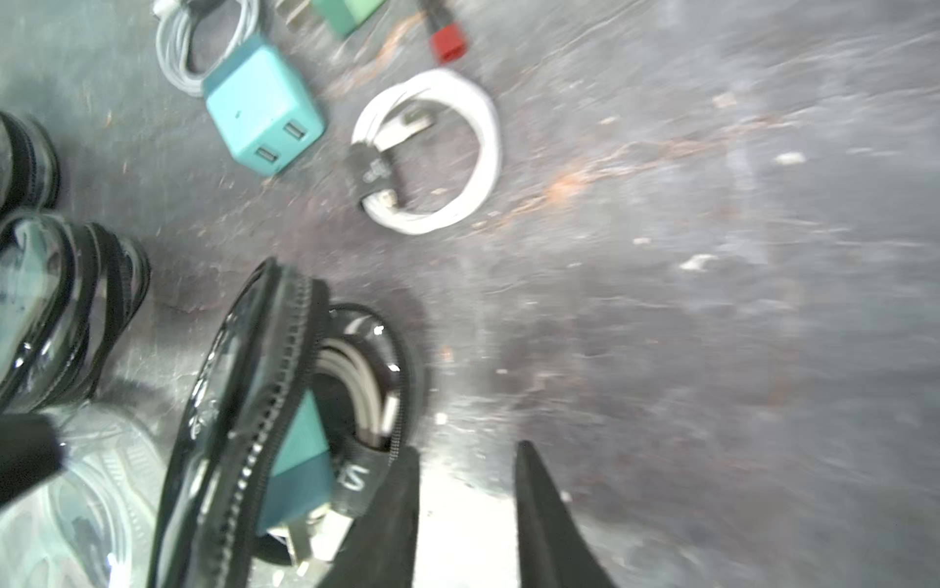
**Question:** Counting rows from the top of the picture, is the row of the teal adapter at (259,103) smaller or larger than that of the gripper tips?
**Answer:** Smaller

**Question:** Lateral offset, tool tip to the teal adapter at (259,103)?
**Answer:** Left: 3.7 inches

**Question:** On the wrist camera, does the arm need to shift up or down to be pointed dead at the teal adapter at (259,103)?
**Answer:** Up

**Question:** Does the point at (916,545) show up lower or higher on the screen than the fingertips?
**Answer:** Lower

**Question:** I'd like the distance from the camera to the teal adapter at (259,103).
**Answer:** Around 5.9 inches

